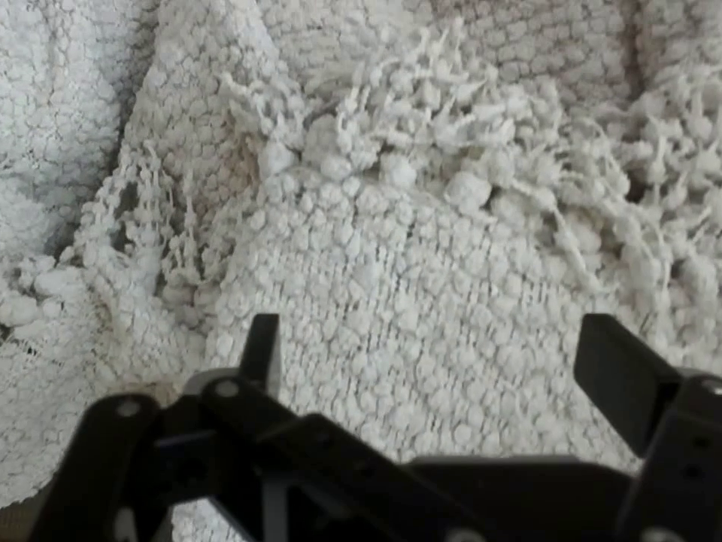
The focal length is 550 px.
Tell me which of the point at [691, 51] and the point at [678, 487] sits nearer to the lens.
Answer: Looks like the point at [678, 487].
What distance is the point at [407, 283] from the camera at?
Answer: The point at [407, 283] sits about 10.3 inches away.
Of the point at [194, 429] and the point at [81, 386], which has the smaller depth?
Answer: That would be the point at [194, 429].
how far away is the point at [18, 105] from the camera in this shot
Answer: Depth: 14.1 inches.
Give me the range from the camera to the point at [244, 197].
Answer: Estimated at 12.3 inches.
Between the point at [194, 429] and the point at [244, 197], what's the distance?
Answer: I get 8.7 inches.
